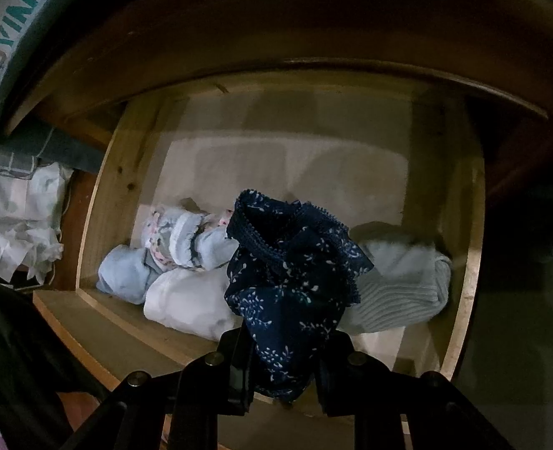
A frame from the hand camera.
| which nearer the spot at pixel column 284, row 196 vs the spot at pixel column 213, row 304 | spot at pixel column 213, row 304 |
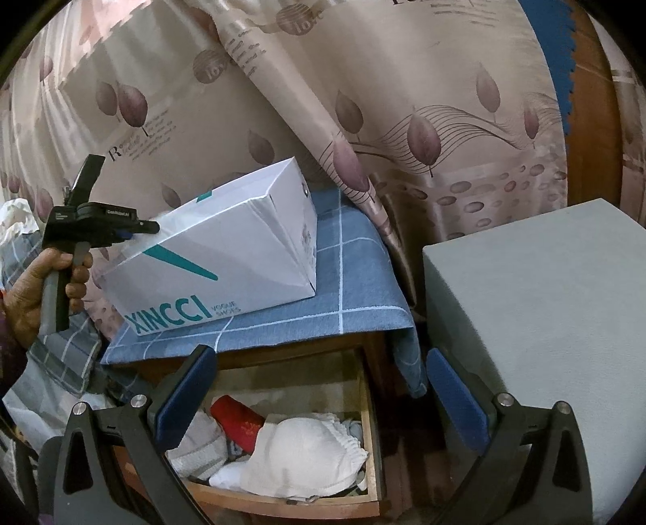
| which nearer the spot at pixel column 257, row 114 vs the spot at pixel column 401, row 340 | spot at pixel column 401, row 340 |
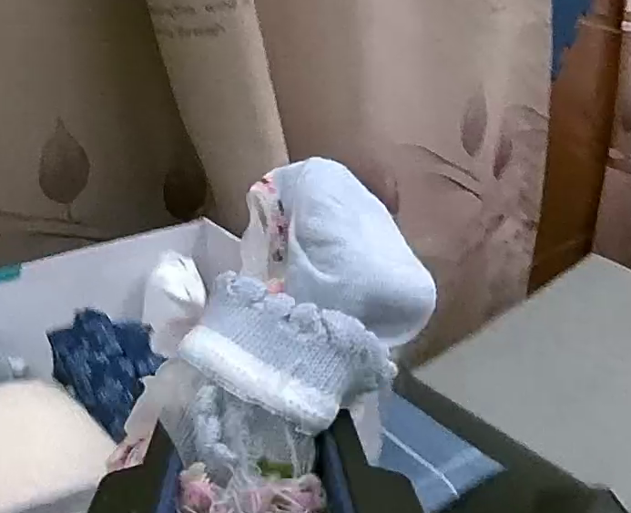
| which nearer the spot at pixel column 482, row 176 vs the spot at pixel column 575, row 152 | spot at pixel column 482, row 176 |
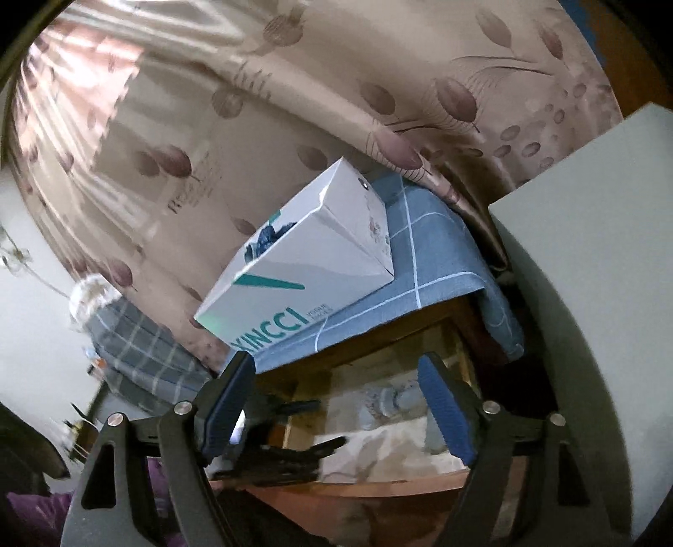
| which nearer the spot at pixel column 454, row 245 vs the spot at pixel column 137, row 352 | spot at pixel column 454, row 245 |
